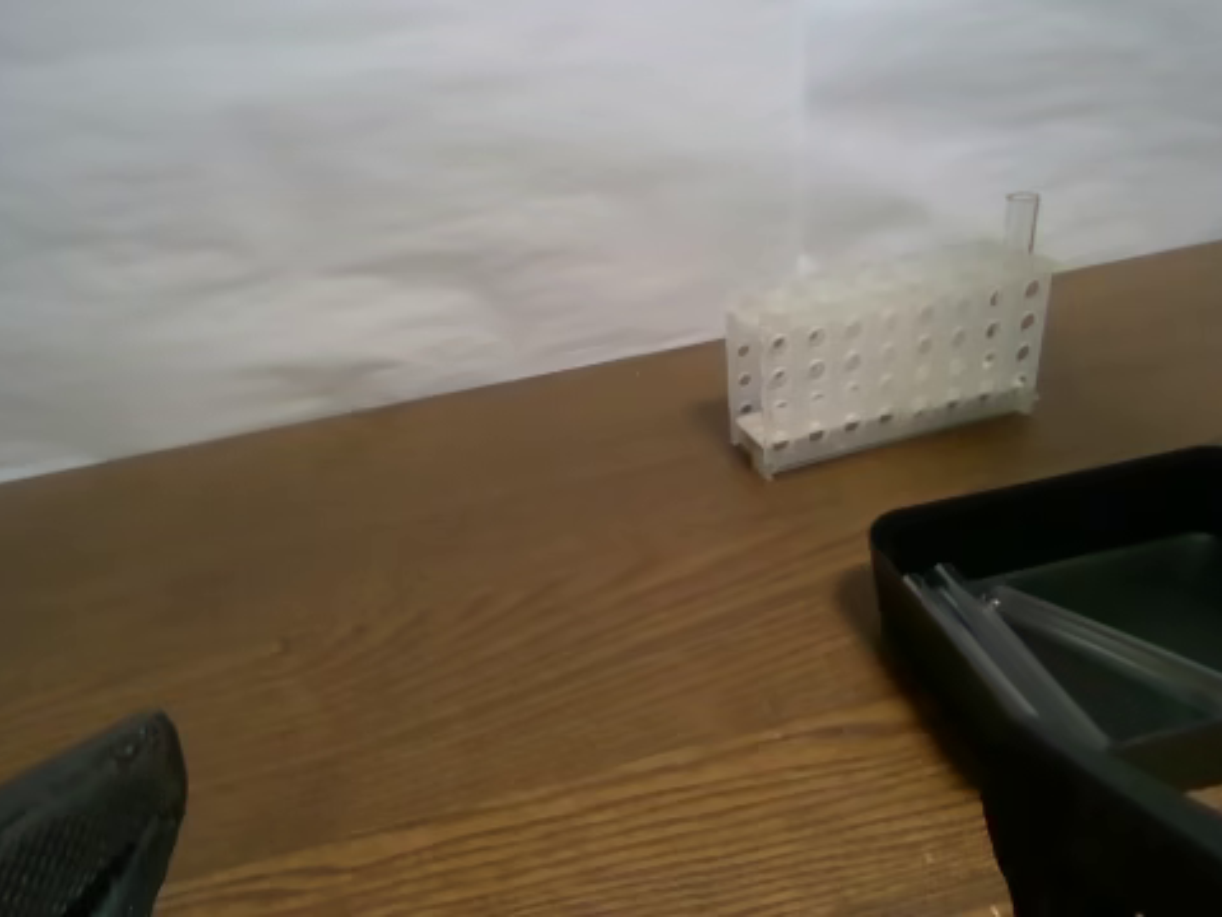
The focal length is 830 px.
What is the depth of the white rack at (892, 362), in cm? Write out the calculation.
Physical span ≈ 18.7 cm
Edges: (728, 377), (1046, 296)
Apparent span = √((1046 - 728)² + (377 - 296)²) = 328 px
Depth = focal length · physical span / apparent span = 830 · 18.7 / 328 = 47.3 cm
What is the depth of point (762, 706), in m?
0.329
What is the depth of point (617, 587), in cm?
40.7
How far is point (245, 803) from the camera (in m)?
0.321
